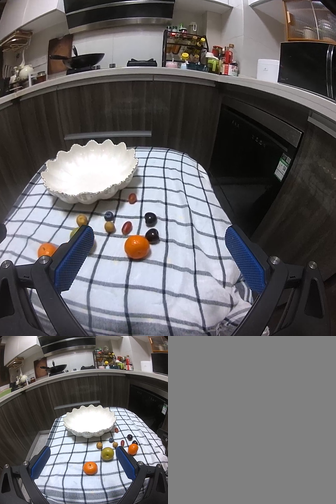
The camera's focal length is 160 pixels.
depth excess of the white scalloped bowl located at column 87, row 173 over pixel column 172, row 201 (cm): 7.3
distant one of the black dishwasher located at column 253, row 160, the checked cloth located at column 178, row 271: black dishwasher
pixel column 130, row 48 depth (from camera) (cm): 104.9
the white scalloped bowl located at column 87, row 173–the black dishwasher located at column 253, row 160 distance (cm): 61.2
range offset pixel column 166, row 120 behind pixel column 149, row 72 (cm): 18.5
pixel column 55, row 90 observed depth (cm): 69.5
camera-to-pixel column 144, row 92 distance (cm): 80.3
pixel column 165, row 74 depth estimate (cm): 73.8
